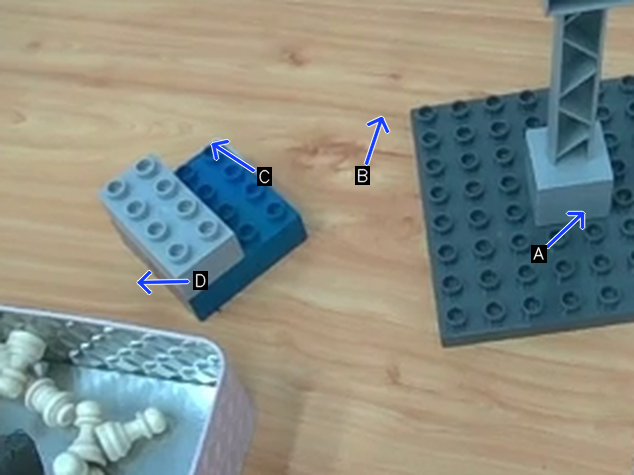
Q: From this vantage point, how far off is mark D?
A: about 46.5 cm
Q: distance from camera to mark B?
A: about 49.5 cm
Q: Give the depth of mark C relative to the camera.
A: about 47.4 cm
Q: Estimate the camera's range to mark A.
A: about 42.5 cm
